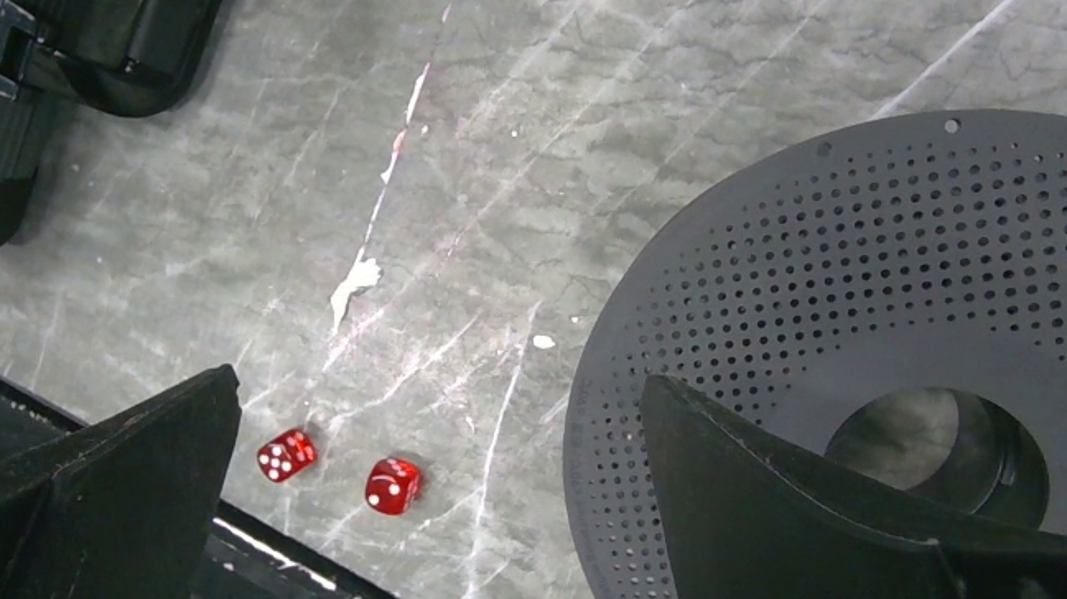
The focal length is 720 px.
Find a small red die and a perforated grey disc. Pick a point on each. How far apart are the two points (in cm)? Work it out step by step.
Small red die: pixel (396, 479), depth ≈ 29.2 cm
Perforated grey disc: pixel (919, 254), depth ≈ 18.6 cm
Offset in the image plane ≈ 17.1 cm
Depth offset = 29.2 - 18.6 = 10.6 cm
Total distance = √(offset in the image plane² + depth offset²) = √(17.1² + 10.6²) = 20.1 cm
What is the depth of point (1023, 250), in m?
0.180
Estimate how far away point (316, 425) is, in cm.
31.7
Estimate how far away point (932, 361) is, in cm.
18.7
